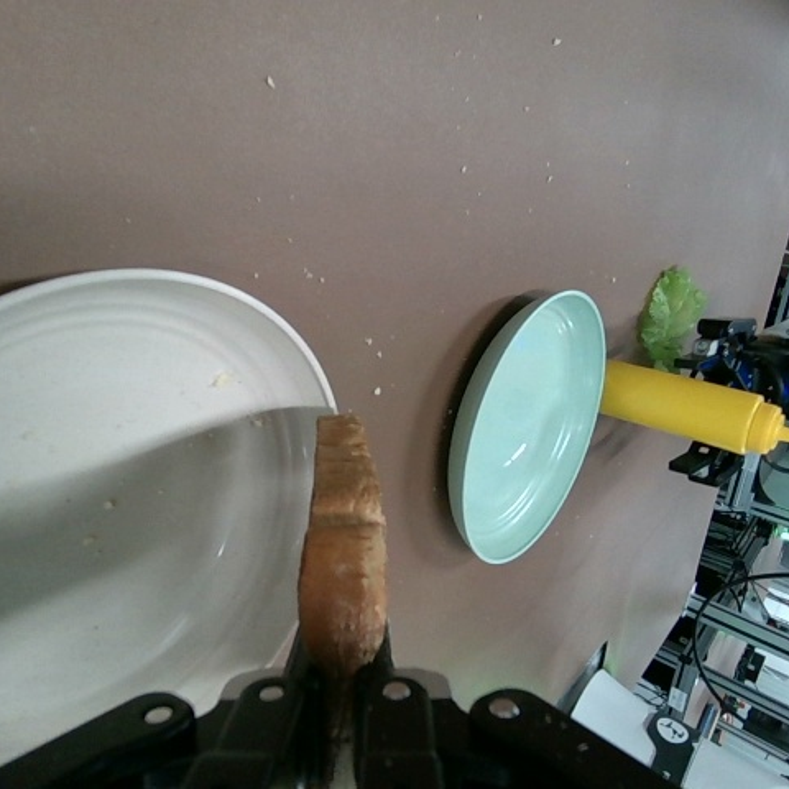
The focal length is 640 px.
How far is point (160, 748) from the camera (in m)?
0.104
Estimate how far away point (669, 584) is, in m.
1.206
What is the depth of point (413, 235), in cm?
32.7
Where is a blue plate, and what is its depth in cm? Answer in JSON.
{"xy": [528, 411], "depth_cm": 47.8}
